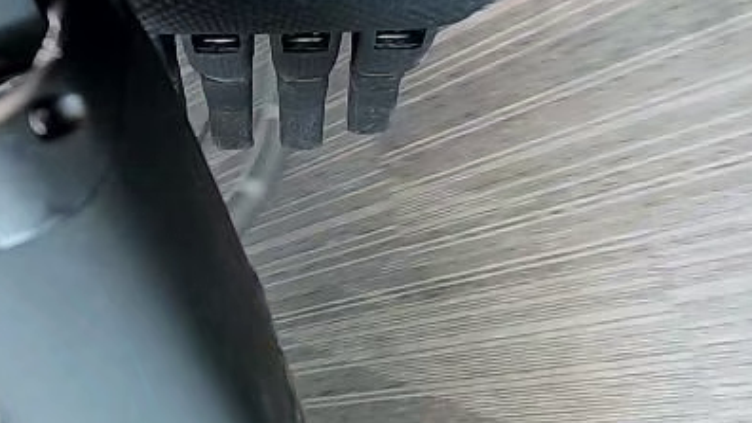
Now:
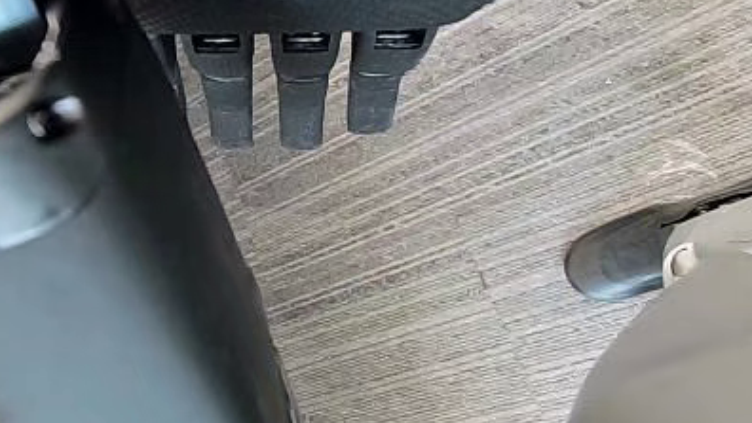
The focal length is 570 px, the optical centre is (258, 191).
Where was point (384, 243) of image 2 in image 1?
[549, 228]
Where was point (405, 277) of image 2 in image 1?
[570, 268]
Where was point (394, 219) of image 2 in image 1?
[564, 202]
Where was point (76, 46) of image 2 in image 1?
on the gripper
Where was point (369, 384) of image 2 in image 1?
[513, 375]
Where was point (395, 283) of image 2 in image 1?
[558, 273]
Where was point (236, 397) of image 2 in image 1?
on the gripper
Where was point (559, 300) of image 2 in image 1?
out of view
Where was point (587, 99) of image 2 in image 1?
out of view
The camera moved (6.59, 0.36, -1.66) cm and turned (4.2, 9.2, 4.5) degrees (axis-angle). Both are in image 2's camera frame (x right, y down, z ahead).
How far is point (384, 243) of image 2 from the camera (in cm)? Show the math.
Match in image 1: (549, 228)
Lens distortion: small
With the camera's turn undone = (549, 228) rotated by (-4.2, -9.2, -4.5) degrees = (446, 248)
Disparity in x = 446 - 384 = 62 px
Pixels from centre = 446 - 258 = 188 px
Depth = (focal length * move right - pixels from centre * move ahead) / disparity = (570 * 6.59 - 188 * (-1.66)) / 62 = (3756.3 - (-312.08)) / 62 = 4068.38 / 62 = 65.6 cm
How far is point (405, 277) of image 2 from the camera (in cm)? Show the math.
Match in image 1: (570, 268)
Lens distortion: small
With the camera's turn undone = (570, 268) rotated by (-4.2, -9.2, -4.5) degrees = (469, 284)
Disparity in x = 469 - 405 = 64 px
Pixels from centre = 469 - 258 = 211 px
Depth = (focal length * move right - pixels from centre * move ahead) / disparity = (570 * 6.59 - 211 * (-1.66)) / 64 = (3756.3 - (-350.26)) / 64 = 4106.56 / 64 = 64.2 cm
